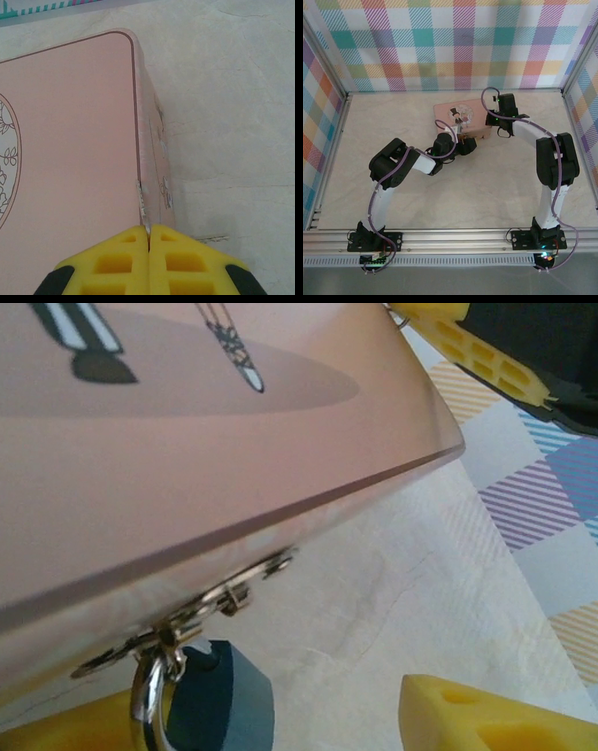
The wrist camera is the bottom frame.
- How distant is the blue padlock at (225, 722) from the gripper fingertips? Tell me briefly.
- That's about 22 millimetres.
